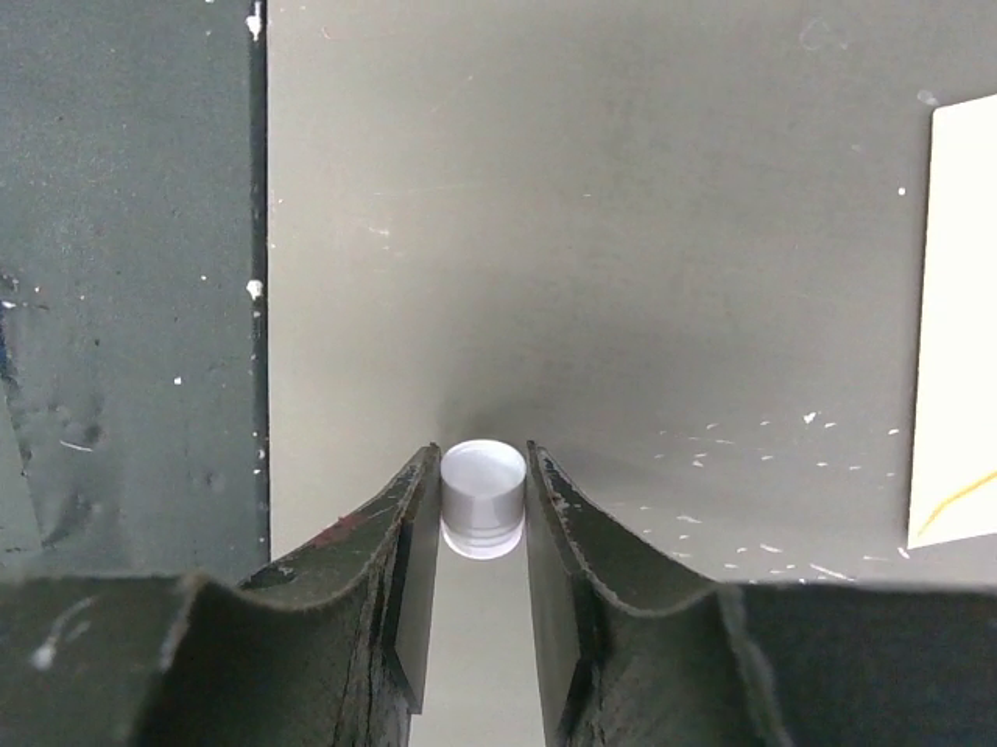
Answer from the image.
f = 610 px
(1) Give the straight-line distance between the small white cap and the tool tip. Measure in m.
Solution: ~0.006 meters
